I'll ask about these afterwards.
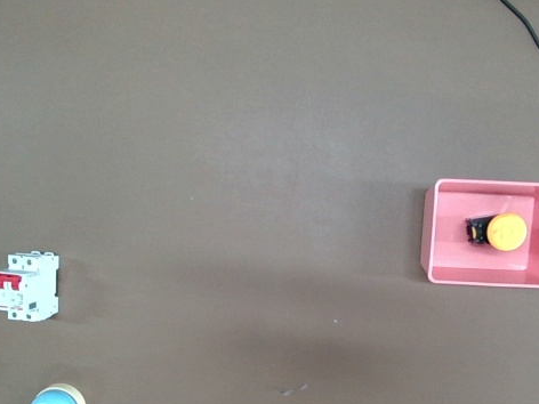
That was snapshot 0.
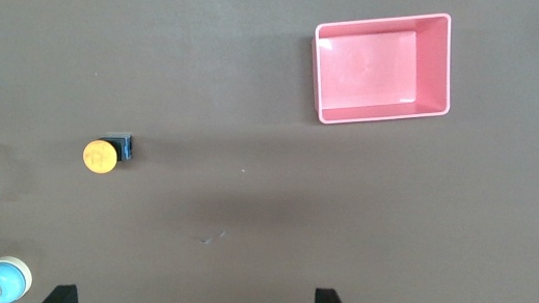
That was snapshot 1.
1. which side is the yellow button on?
left
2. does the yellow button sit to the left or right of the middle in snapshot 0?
right
